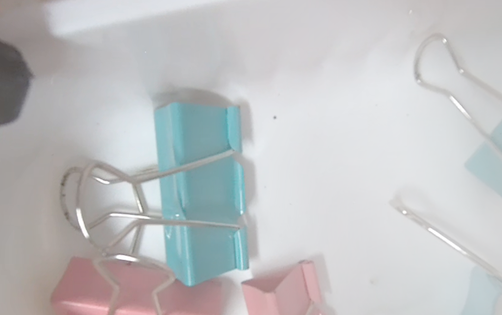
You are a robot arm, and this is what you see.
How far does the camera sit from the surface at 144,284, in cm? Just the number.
14
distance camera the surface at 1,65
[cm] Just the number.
7
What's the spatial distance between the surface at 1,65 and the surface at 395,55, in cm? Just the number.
12
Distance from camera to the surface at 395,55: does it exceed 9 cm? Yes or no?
yes
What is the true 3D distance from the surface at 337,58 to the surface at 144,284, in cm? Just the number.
9
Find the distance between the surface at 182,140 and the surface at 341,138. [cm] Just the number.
6
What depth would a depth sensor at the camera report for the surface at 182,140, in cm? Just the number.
13
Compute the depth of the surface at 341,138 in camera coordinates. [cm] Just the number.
15
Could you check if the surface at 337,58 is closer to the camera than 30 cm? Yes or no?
yes
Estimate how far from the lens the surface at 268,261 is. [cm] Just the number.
15
